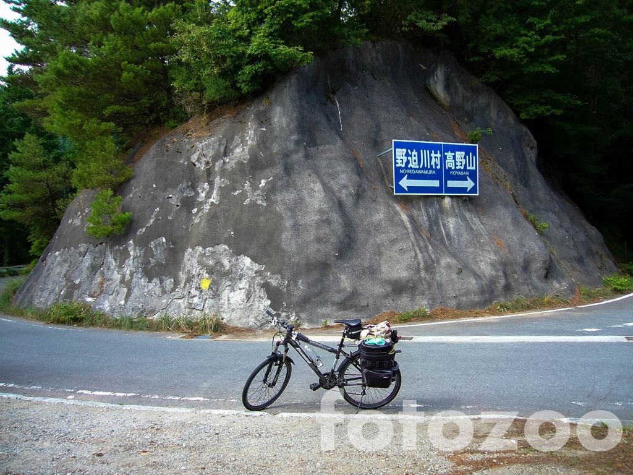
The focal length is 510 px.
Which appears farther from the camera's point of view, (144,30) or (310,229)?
(144,30)

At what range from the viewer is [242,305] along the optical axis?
13.4 metres

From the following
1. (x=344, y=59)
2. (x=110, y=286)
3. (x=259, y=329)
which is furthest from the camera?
(x=344, y=59)

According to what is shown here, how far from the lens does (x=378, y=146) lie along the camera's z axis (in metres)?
18.1

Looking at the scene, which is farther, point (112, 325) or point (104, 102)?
point (104, 102)

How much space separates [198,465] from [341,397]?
2.41 meters

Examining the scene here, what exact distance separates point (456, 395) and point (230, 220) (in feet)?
32.1

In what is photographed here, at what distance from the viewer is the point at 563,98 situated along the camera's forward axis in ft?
72.6

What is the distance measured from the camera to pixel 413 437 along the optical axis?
4945 mm

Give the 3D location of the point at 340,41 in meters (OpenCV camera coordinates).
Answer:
(0.84, -6.78, 17.70)

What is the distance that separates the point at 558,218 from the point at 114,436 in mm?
20631

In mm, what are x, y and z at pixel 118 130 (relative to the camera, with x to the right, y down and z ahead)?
(-7410, -4012, 19156)

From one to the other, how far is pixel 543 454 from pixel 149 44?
16816 mm

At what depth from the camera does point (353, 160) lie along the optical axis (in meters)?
16.7

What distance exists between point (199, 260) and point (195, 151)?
13.1 feet

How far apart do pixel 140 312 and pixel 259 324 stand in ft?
11.8

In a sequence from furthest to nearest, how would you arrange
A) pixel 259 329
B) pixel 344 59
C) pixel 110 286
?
1. pixel 344 59
2. pixel 110 286
3. pixel 259 329

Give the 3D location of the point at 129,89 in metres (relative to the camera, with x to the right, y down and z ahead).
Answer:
(-6.38, -5.03, 17.47)

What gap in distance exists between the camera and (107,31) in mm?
17969

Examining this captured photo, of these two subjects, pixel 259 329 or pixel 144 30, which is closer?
pixel 259 329

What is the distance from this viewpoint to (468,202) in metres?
17.8

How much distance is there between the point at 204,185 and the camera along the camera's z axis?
51.8 feet

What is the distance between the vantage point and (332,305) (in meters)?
13.5
